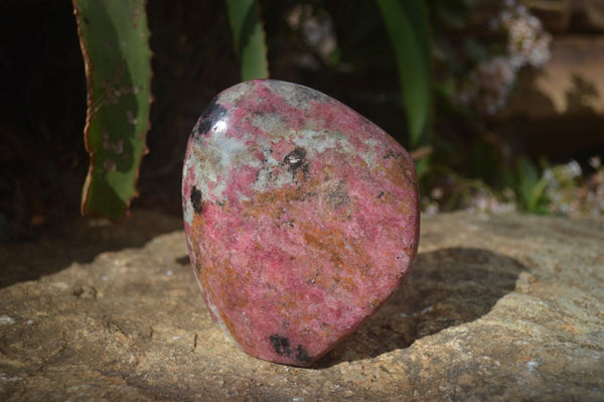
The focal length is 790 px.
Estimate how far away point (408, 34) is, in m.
0.46
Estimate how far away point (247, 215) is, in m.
0.31
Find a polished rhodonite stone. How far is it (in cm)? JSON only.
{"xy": [295, 217], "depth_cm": 31.3}
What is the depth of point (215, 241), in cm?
31.8
